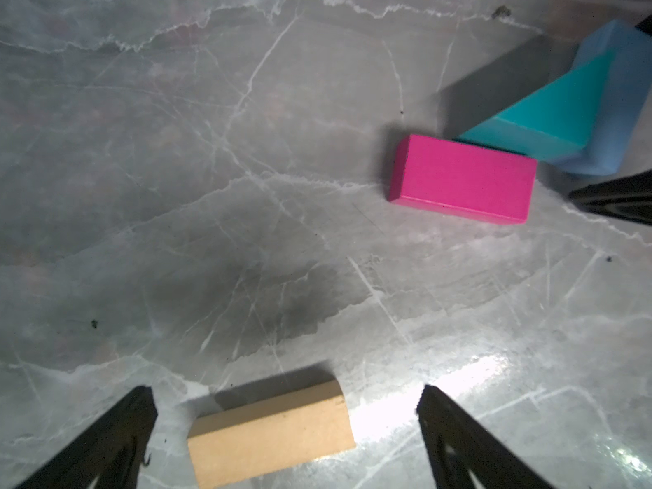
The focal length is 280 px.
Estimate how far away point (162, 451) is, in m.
0.14
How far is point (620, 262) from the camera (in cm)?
14.3
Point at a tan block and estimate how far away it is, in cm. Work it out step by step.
Pixel: (270, 436)
Edge pixels: (190, 458), (348, 413)
Apparent size = √((348 − 190)² + (458 − 413)²) = 164 px
Actual size ≈ 7.6 cm
Depth = focal length × actual size ÷ apparent size = 280 × 7.6 ÷ 164 = 13.0 cm
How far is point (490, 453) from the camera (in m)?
0.07
